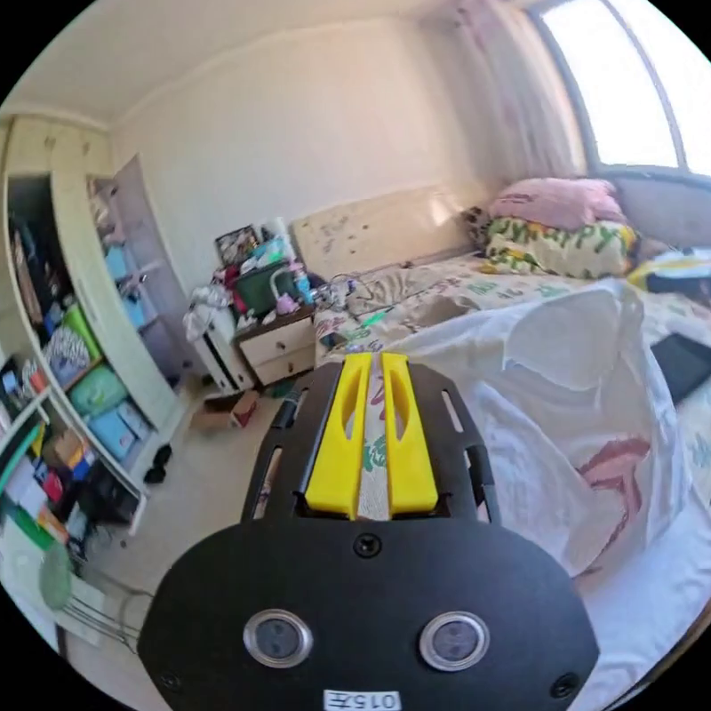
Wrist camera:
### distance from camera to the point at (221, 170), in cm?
Roughly 147.4 centimetres from the viewpoint.

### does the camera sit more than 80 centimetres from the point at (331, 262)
Yes.

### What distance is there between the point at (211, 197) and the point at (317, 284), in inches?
I get 46.0 inches.

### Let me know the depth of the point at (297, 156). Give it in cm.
Around 153.7 centimetres.

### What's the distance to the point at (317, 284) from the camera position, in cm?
Its depth is about 170.2 centimetres.

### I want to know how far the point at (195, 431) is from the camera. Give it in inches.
Its depth is about 66.5 inches.

